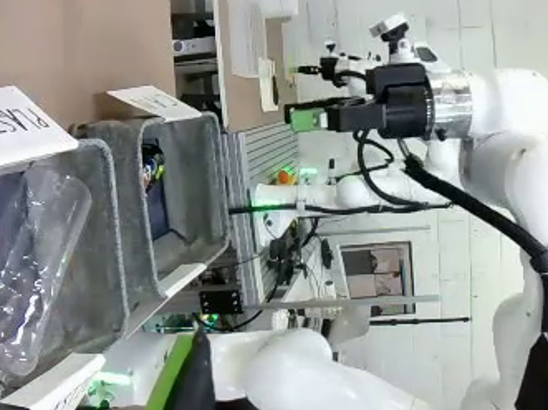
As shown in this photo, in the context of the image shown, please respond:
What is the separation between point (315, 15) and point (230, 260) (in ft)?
6.535

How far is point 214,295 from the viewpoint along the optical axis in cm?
218.5

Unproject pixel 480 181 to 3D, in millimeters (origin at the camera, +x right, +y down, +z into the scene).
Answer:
(254, -30, 708)

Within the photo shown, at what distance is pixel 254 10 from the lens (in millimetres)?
2168

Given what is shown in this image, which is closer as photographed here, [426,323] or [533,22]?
[533,22]

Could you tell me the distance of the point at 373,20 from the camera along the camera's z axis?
3.431 m

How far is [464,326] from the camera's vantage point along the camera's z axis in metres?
3.663

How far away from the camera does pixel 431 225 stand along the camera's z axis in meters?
3.599

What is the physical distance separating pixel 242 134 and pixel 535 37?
2.144 m

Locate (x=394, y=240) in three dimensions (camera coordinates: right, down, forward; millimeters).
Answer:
(593, 176, 2907)

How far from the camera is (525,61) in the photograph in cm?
324.6

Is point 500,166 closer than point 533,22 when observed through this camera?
Yes

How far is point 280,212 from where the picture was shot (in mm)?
2052

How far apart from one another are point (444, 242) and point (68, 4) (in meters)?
3.222

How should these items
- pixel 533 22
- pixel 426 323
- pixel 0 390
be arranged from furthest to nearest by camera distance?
pixel 426 323
pixel 533 22
pixel 0 390

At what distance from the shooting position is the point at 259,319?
2189 mm

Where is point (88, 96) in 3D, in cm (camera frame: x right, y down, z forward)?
(-24.5, -14.2, 75.7)

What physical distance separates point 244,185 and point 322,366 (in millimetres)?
1226

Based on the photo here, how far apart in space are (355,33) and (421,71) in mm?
2944

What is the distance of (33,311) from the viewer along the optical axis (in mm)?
611

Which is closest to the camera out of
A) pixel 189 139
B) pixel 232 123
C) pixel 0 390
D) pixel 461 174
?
pixel 0 390

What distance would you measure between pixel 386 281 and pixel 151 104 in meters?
2.349

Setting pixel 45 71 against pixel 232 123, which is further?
pixel 232 123
